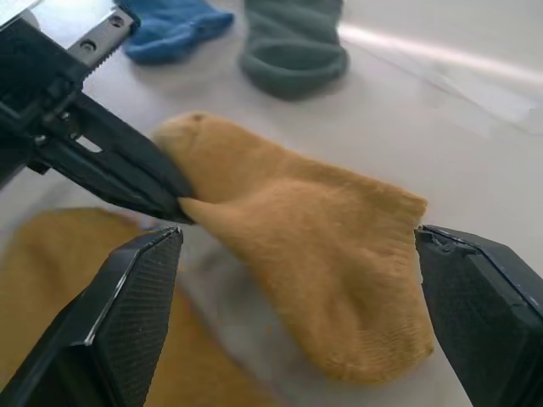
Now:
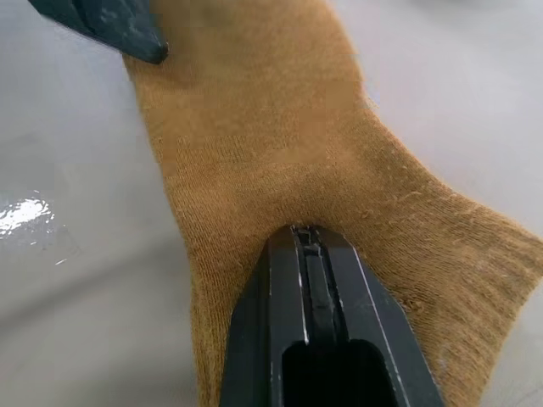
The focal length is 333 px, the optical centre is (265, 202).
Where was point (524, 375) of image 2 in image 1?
out of view
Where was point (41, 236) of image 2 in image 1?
out of view
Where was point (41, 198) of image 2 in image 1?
out of view
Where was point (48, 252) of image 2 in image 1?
out of view
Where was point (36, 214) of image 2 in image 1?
out of view
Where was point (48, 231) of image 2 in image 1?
out of view
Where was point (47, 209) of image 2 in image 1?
out of view
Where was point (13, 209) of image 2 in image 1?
out of view
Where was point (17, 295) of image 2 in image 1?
out of view
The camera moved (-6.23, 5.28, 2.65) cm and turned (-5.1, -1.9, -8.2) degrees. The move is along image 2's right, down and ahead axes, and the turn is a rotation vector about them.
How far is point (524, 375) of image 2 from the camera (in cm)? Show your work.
Same point in image 1: out of view, so can't triangulate
Depth ≈ 7.7 cm
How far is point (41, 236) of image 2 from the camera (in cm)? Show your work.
Same point in image 1: out of view, so can't triangulate
Depth ≈ 9.9 cm
